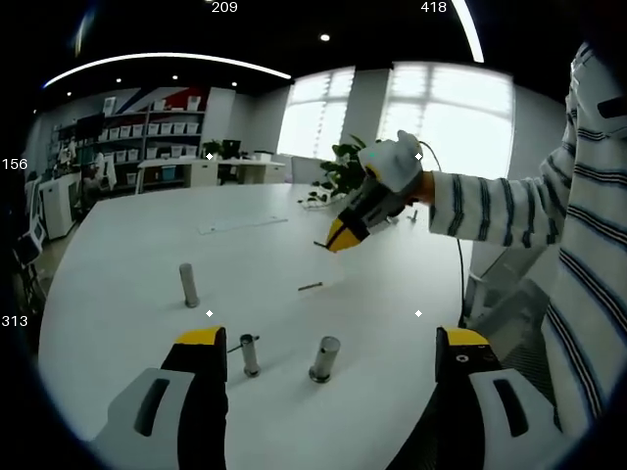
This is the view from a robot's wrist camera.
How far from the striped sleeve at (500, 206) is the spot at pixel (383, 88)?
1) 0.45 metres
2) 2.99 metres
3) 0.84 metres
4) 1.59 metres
2)
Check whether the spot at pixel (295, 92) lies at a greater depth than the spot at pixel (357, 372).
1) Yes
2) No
1)
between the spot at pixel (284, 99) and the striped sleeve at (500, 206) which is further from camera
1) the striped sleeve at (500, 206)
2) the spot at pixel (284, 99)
2)
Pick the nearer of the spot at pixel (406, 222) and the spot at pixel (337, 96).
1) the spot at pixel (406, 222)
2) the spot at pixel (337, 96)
1)
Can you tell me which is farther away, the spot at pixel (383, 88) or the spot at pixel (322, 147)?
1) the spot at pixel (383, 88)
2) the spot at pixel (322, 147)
2)
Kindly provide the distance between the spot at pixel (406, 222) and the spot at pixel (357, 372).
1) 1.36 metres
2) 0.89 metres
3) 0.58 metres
2)
